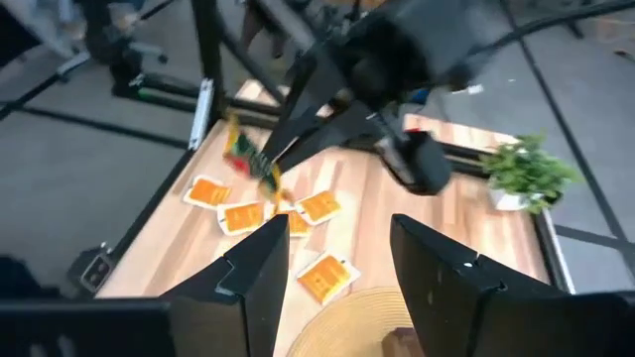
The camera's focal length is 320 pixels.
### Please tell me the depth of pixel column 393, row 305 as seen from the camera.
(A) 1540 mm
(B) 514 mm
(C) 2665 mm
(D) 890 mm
B

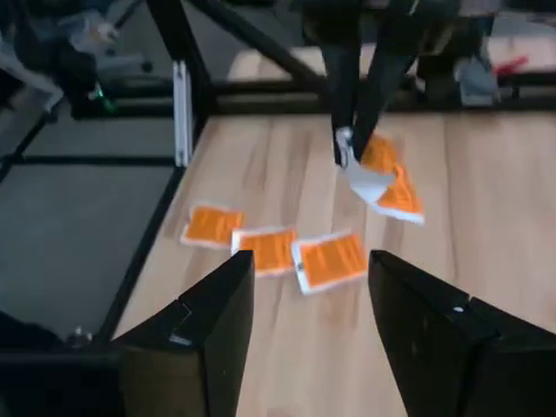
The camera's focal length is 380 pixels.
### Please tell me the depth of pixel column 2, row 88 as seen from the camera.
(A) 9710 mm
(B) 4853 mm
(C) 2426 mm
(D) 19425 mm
C

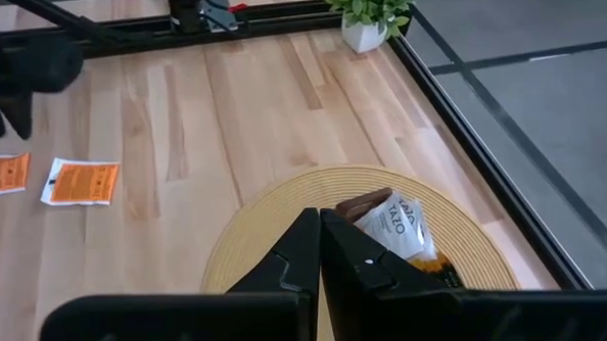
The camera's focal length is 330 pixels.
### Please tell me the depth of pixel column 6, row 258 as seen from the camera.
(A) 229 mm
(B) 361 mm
B

